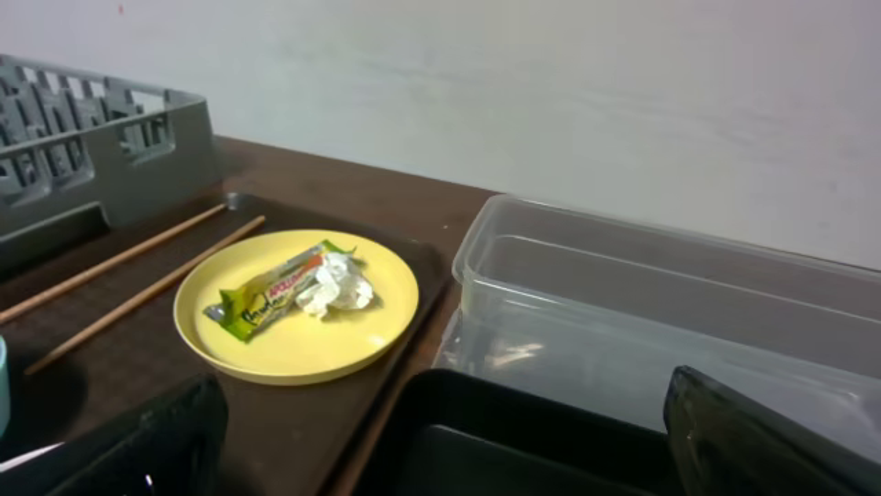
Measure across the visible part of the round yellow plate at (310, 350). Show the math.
True size ~ 18.3 cm
Edges: (175, 307), (416, 307)
Size in the image = 416 - 175 = 241 px
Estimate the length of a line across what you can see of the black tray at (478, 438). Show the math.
True size ~ 15.2 cm
Edges: (383, 433), (657, 433)
Size in the image = 657 - 383 = 274 px
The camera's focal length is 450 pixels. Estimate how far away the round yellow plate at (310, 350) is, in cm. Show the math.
Distance from the camera = focal length * true size / size in the image = 450 * 18.3 / 241 = 34.2 cm
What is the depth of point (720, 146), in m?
0.52
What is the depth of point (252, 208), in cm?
50.5
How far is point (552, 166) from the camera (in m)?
0.59
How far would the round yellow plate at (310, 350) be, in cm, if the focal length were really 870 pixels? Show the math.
Distance from the camera = focal length * true size / size in the image = 870 * 18.3 / 241 = 66.1 cm
